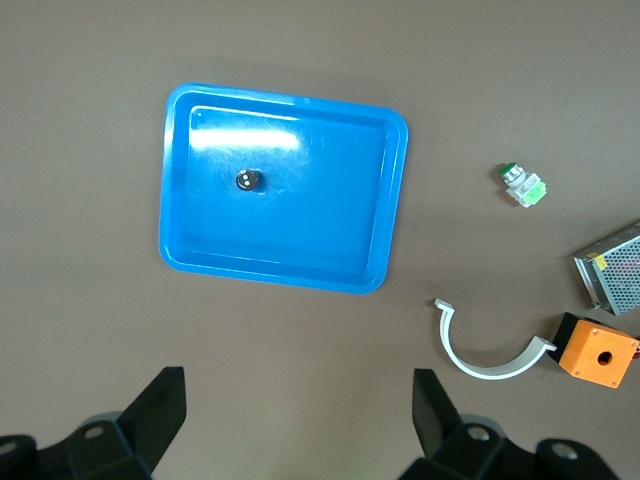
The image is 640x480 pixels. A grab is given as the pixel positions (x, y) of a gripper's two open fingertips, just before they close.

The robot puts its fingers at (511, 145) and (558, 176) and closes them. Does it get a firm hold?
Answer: No

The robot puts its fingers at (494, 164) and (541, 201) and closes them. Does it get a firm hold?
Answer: Yes

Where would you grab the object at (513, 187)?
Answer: [[501, 198], [532, 168]]

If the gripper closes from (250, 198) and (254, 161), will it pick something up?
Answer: Yes

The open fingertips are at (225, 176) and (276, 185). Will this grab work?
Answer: Yes

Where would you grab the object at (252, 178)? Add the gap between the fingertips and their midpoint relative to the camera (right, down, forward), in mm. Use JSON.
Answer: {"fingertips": [[234, 179], [267, 180]], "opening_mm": 47, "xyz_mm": [-103, -92, 554]}

